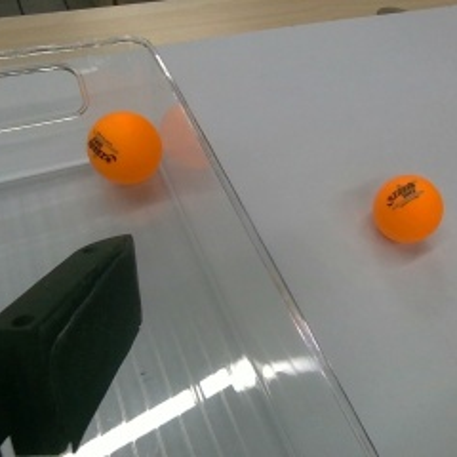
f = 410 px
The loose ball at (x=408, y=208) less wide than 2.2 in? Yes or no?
yes
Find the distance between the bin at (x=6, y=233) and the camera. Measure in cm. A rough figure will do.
It's roughly 22 cm from the lens.
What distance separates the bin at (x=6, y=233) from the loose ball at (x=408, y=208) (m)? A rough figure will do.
My estimate is 0.22 m.
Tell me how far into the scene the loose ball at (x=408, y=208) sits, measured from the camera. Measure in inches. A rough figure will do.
Maybe 9 in.
